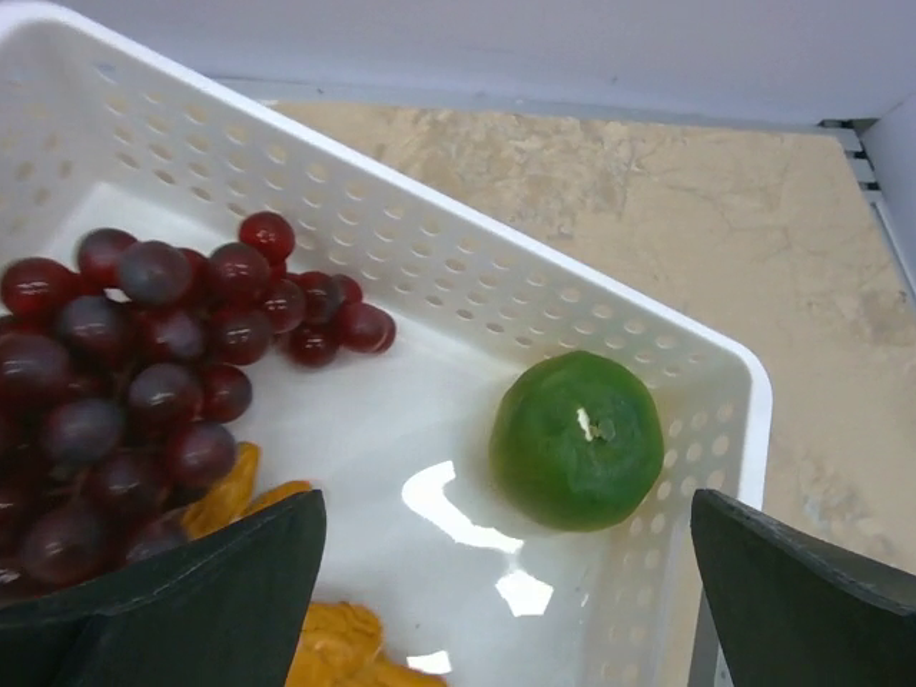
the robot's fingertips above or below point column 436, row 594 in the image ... Above
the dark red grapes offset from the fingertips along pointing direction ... 4.3cm
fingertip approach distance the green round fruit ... 6.8cm
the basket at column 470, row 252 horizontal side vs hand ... Left
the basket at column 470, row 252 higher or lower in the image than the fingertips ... Higher
